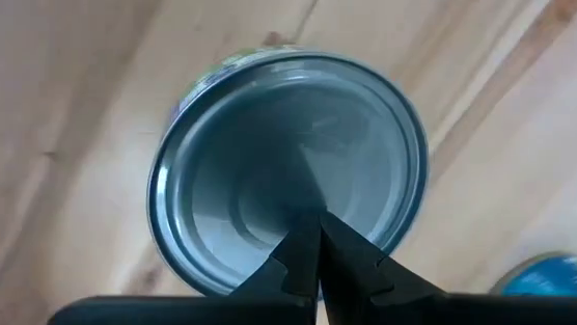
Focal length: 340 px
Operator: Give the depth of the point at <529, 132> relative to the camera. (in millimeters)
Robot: It's roughly 146mm from the lens.
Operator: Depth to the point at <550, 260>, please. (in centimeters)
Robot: Estimated at 19.0cm.
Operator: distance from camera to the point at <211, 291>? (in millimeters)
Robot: The camera is 114mm from the point at <211, 291>.
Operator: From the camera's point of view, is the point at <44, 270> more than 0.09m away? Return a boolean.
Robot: true
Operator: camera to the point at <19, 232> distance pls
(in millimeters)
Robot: The point at <19, 232> sits about 111mm away.
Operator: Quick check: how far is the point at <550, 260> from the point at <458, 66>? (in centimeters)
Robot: Straight line: 14.3cm.
